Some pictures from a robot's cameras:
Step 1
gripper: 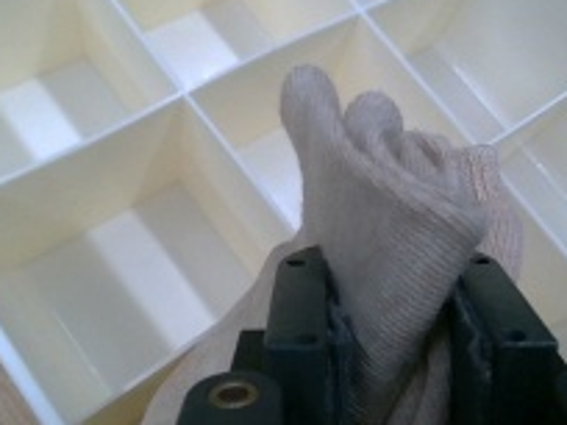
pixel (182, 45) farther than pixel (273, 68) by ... 4.2 cm.
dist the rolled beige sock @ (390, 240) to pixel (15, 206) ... 11.0 cm.
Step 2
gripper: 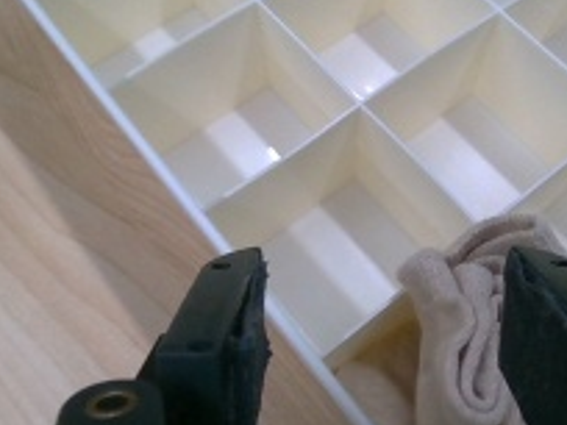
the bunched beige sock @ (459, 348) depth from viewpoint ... 15.8 cm.
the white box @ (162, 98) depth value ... 22.5 cm.
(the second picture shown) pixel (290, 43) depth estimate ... 21.4 cm.
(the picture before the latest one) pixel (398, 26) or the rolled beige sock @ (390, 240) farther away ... Pixel (398, 26).
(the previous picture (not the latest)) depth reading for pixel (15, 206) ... 15.8 cm.
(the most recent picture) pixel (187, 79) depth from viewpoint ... 22.5 cm.
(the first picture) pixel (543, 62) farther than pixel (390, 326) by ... 12.9 cm.
